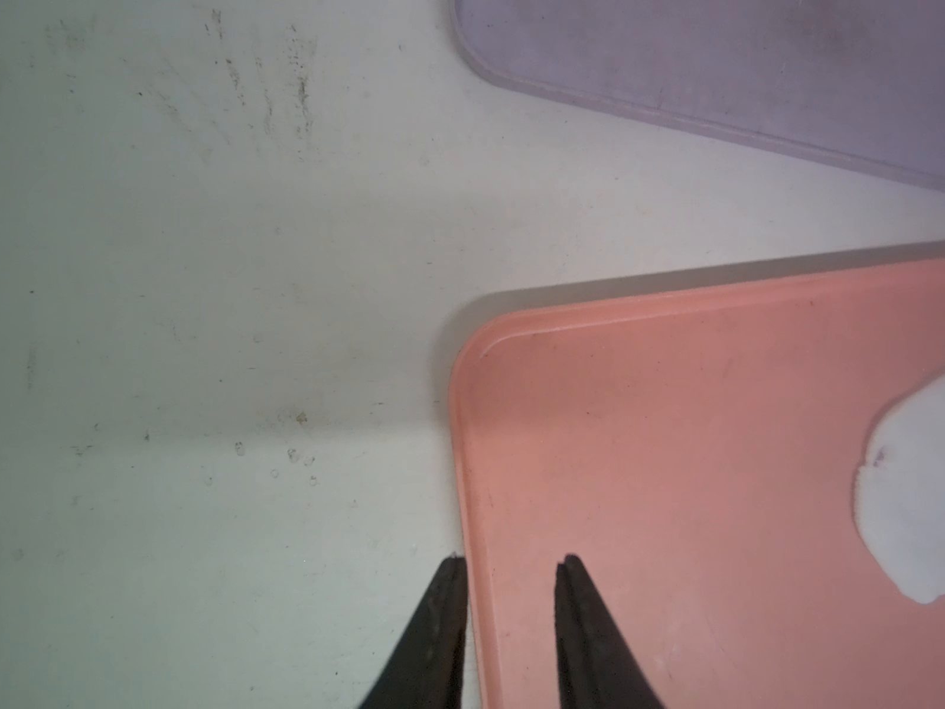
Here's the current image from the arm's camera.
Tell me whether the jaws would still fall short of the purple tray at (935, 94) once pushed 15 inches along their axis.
no
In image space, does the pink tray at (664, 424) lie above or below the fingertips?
above
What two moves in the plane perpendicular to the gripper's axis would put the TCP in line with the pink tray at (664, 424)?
right 2.8 inches, then down 1.1 inches
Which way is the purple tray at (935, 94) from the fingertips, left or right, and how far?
right 9.1 inches
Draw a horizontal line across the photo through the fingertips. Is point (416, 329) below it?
no
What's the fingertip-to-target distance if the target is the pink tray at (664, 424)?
approx. 4.7 inches
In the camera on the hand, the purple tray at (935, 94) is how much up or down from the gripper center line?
up 4.2 inches
